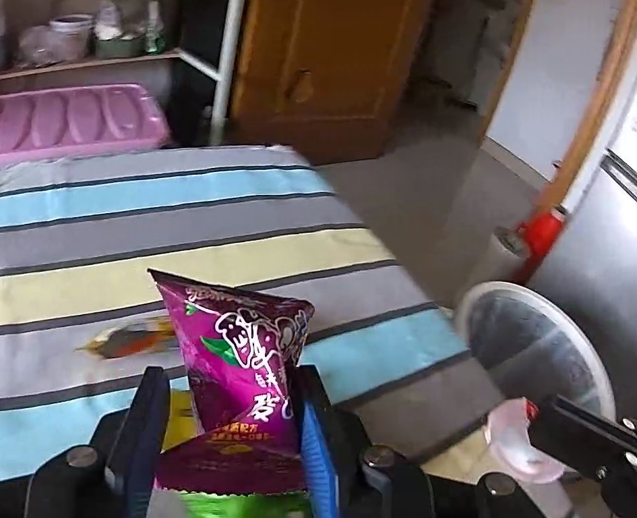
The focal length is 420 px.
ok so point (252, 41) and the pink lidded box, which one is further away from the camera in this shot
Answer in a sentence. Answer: I'd go with point (252, 41).
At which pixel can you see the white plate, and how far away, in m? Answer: This photo doesn't show any white plate.
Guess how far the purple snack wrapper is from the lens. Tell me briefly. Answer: 0.102 metres.
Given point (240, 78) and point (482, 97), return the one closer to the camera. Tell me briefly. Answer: Looks like point (240, 78).
